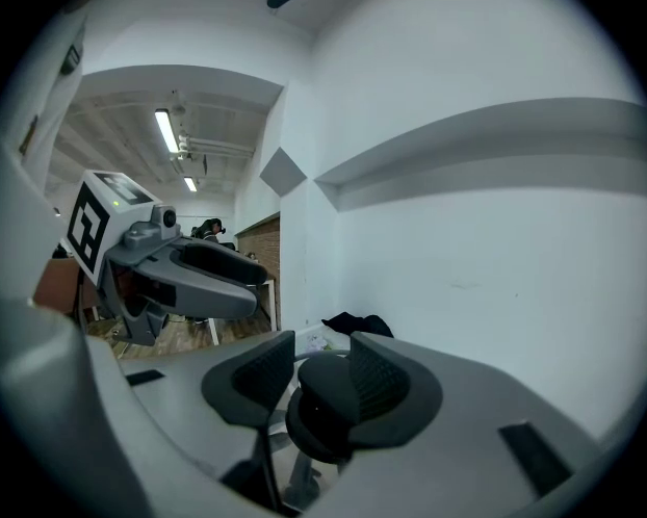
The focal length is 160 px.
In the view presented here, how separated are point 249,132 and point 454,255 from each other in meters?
3.11

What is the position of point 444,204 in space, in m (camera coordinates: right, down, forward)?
(0.379, -0.169, 0.405)

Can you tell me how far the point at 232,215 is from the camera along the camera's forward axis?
434.6 cm

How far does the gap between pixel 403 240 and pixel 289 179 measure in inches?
25.82

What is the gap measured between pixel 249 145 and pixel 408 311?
333.7 cm

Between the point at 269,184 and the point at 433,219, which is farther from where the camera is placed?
the point at 269,184

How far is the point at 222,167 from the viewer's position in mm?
2981

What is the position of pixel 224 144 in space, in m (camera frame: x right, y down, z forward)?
(-1.609, -1.840, 1.943)

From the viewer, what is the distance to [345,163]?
0.55 meters

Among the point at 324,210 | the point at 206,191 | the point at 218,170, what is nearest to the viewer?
the point at 324,210

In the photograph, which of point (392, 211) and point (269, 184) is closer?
point (392, 211)

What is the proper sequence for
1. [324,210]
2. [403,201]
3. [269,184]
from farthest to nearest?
[269,184] → [324,210] → [403,201]

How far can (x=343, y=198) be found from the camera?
2.553 feet

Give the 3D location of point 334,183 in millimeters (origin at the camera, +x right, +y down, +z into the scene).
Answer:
(56, -392, 769)

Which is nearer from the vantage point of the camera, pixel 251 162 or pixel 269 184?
pixel 269 184

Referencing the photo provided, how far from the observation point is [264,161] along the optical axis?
82.3 cm

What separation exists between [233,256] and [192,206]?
5274 mm

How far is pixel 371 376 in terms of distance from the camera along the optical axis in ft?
0.26

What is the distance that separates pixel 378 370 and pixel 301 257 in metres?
0.73

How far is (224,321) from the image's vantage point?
1993 millimetres

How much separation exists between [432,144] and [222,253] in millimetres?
596

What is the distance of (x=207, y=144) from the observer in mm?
1823

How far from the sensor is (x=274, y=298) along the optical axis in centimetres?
181.3
